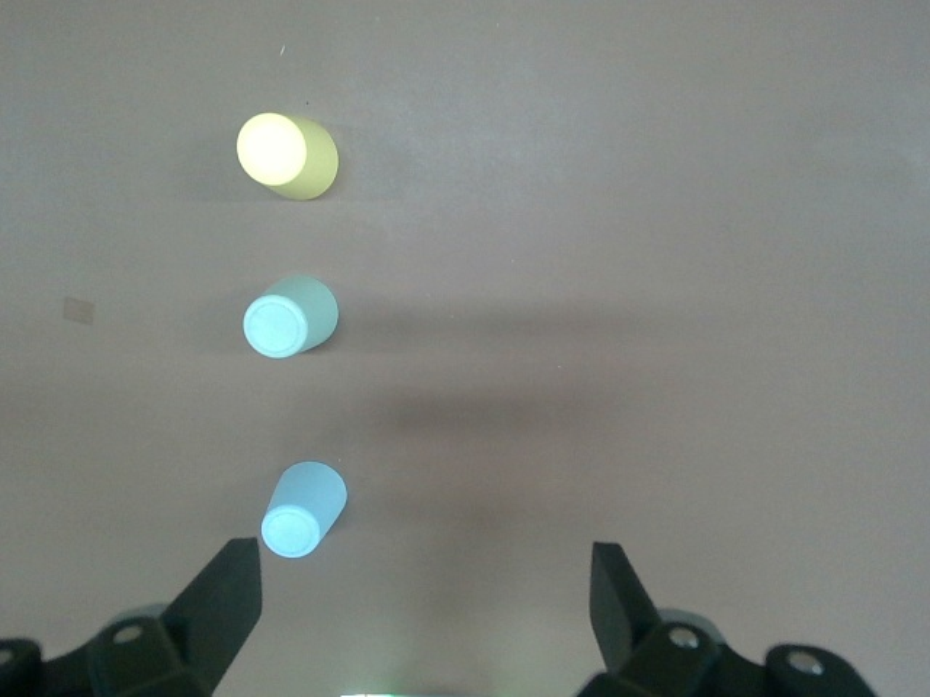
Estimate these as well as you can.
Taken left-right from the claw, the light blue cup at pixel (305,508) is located 0.141 m to the left.
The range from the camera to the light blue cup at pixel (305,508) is 0.535 m.
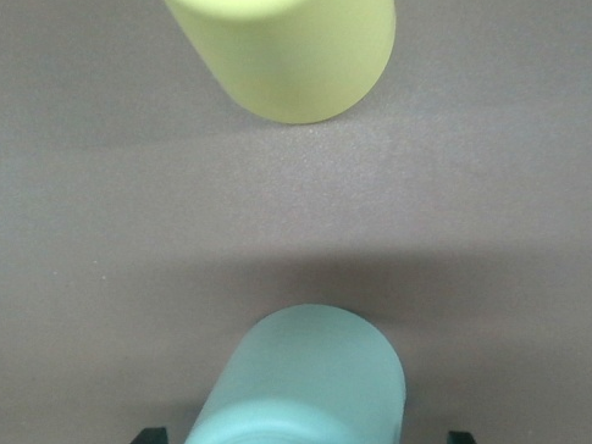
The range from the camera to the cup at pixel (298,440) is 0.113 m.
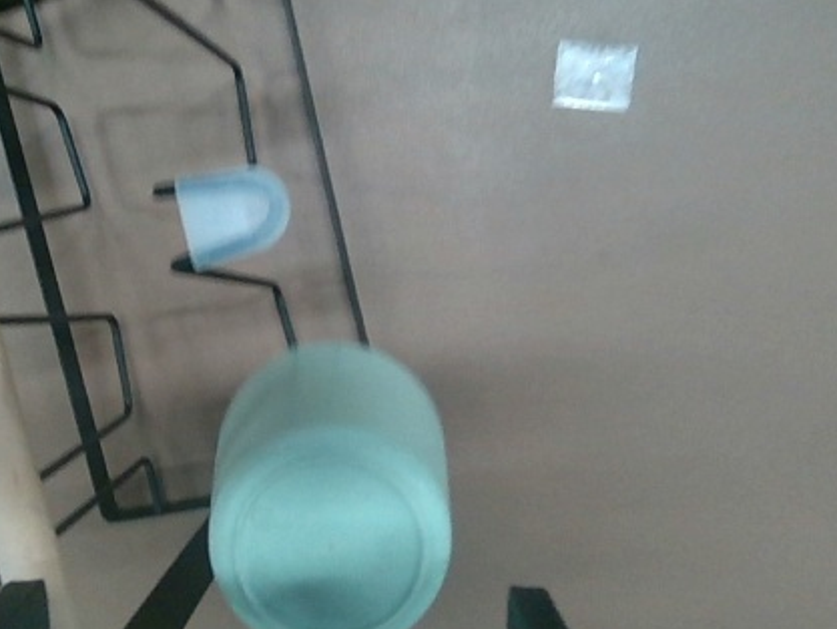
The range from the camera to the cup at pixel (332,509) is 0.175 m.
